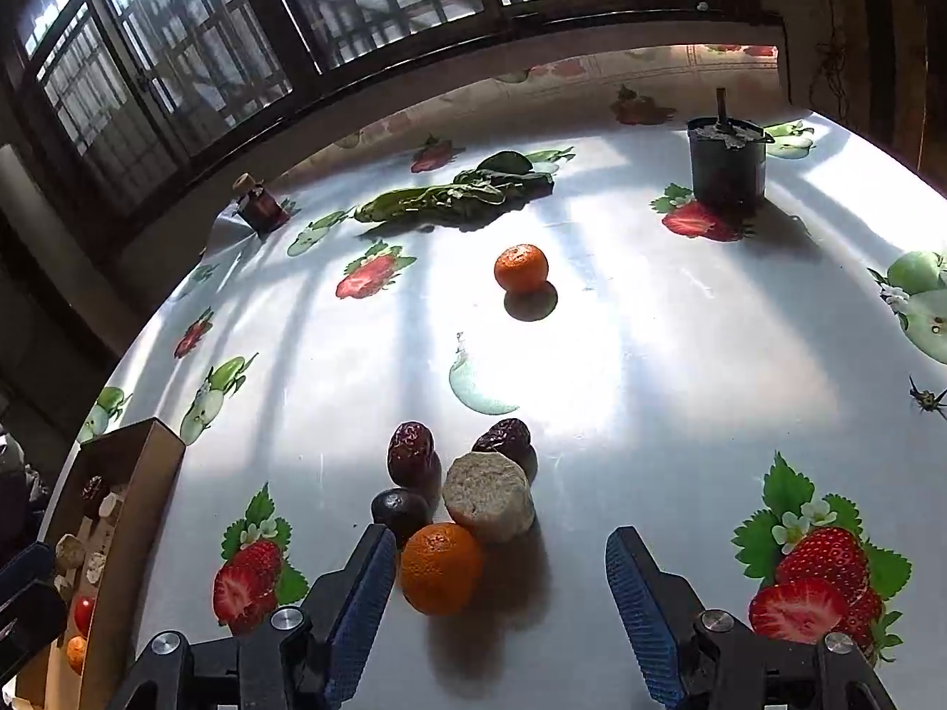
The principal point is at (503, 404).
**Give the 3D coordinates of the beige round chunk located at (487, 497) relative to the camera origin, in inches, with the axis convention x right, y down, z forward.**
(-0.1, 1.1, 6.0)

